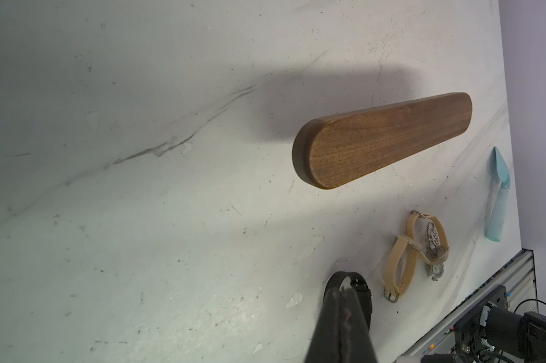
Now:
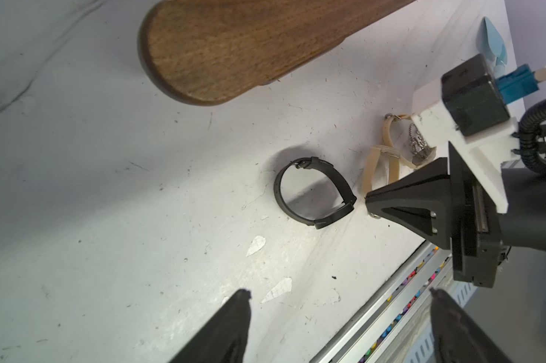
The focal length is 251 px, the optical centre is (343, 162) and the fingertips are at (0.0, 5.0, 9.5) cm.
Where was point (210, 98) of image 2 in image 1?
[328, 185]
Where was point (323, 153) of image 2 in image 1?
[361, 231]
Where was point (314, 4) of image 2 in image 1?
[399, 133]
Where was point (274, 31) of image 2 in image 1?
[374, 147]
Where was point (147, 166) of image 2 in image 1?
[241, 211]
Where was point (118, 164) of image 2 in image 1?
[224, 205]
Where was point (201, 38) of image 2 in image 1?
[336, 147]
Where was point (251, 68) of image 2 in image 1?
[355, 169]
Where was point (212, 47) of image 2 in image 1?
[340, 154]
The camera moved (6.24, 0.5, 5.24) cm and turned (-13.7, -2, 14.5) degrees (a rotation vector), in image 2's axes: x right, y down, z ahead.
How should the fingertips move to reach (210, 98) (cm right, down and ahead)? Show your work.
Match in image 1: (328, 185)
Lens distortion: small
Without the rotation = (328, 185) rotated by (13.7, 2, -14.5) degrees = (335, 127)
Disparity in x = 335 - 210 = 125 px
Pixels from centre = 335 - 343 = -8 px
Depth = (focal length * move right - pixels from centre * move ahead) / disparity = (251 * 6.24 - (-8) * 5.24) / 125 = (1566.24 - (-41.92)) / 125 = 1608.16 / 125 = 12.9 cm
Right of the camera: about -6.8 cm
Down from the camera: about -3.1 cm
From the fingertips = (right, down, depth) - fingertips = (-6.8, -3.1, 12.9) - (0.0, 5.0, 9.5) = (-6.8, -8.1, 3.4) cm
Would closing now pinch that exact spot? no
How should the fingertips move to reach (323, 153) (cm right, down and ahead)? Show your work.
Match in image 1: (361, 231)
Lens distortion: small
Without the rotation = (361, 231) rotated by (13.7, 2, -14.5) degrees = (378, 163)
Disparity in x = 378 - 323 = 55 px
Pixels from centre = 378 - 343 = 35 px
Depth = (focal length * move right - pixels from centre * move ahead) / disparity = (251 * 6.24 - 35 * 5.24) / 55 = (1566.24 - 183.4) / 55 = 1382.84 / 55 = 25.1 cm
Right of the camera = (x - centre x) * depth / focal length = (323 - 343) * 25.1 / 251 = -2.0 cm
Down from the camera = (y - centre y) * depth / focal length = (153 - 162) * 25.1 / 251 = -0.9 cm
From the fingertips = (right, down, depth) - fingertips = (-2.0, -0.9, 25.1) - (0.0, 5.0, 9.5) = (-2.0, -5.9, 15.6) cm
Would closing now pinch that exact spot? no
